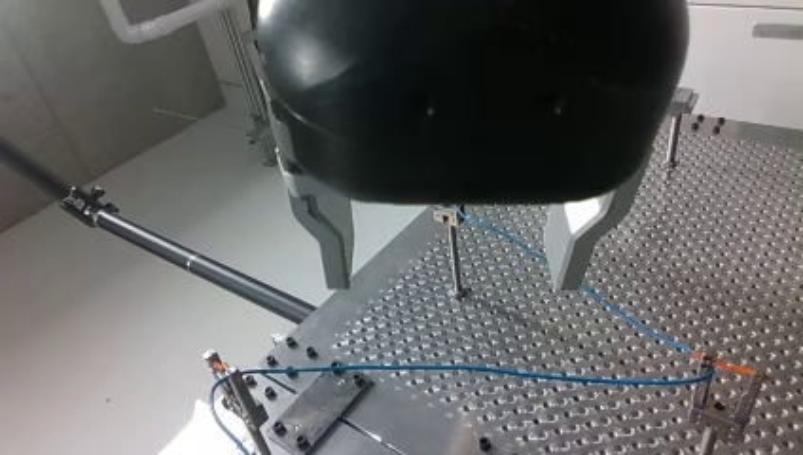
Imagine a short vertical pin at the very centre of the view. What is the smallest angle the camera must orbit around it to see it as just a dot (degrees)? 55
